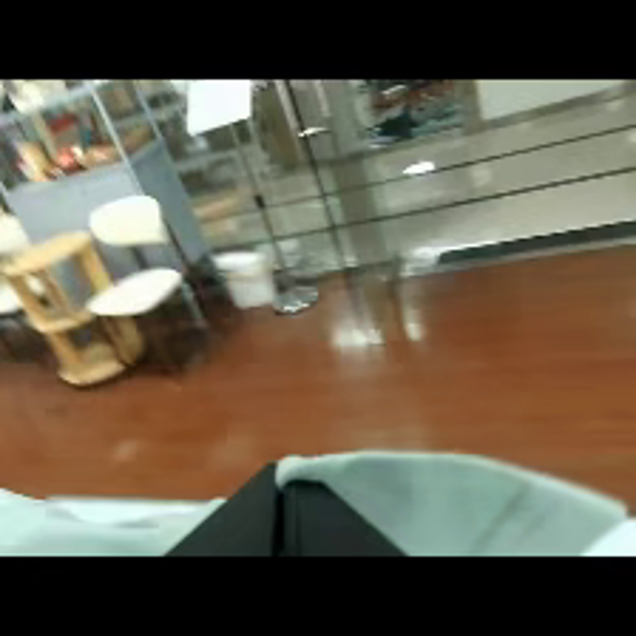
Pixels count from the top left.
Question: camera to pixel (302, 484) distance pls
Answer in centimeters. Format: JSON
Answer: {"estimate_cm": 17.5}

